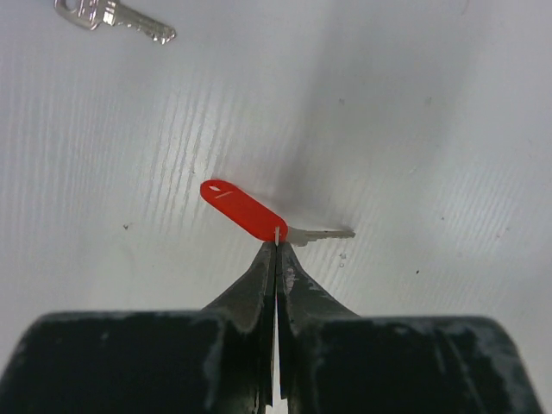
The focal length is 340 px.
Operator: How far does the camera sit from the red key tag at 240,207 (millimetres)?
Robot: Roughly 168mm from the viewpoint.
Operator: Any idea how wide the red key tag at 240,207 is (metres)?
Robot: Best guess: 0.015m.
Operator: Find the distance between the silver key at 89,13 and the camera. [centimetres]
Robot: Around 15.0cm.
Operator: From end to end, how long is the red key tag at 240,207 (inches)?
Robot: 2.0in end to end.
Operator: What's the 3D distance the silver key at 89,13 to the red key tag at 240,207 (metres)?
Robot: My estimate is 0.111m.
